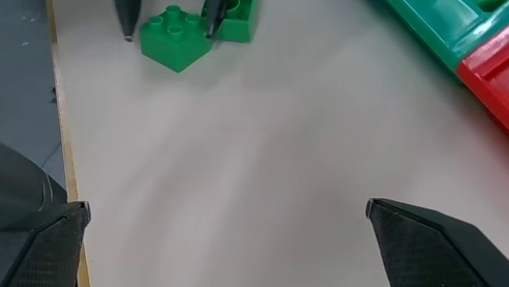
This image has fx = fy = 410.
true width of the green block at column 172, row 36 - 3.8 cm
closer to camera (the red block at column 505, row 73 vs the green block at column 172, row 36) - The red block
